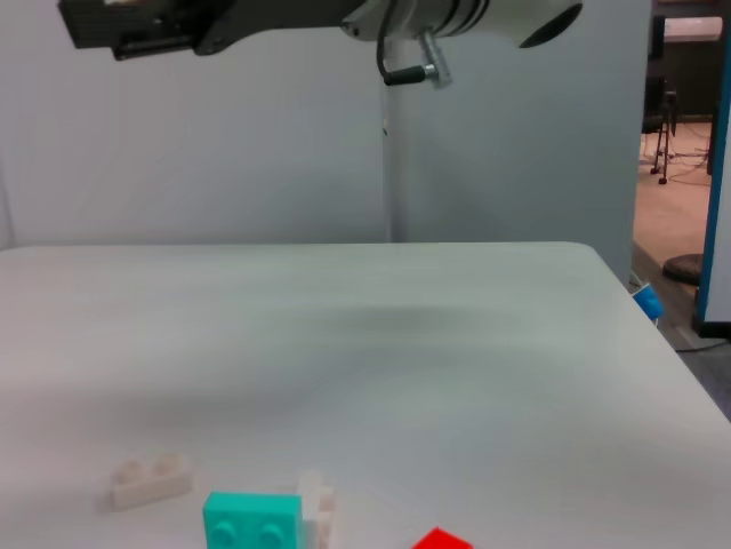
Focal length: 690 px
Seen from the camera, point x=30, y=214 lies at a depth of 741 millimetres.
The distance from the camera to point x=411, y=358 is 420 millimetres.
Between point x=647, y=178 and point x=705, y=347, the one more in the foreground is point x=705, y=347.
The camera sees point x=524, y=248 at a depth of 656 millimetres.
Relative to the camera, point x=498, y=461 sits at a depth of 309 millimetres.
